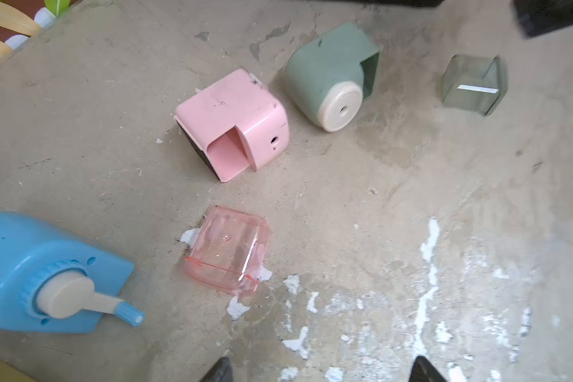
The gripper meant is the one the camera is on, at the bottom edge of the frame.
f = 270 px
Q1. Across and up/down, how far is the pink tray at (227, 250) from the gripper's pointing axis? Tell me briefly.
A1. Shift 86 millimeters to the left and 44 millimeters down.

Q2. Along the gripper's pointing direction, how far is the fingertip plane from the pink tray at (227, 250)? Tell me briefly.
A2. Approximately 141 millimeters.

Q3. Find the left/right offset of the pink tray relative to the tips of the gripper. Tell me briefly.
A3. Roughly 86 millimeters to the left for the pink tray.

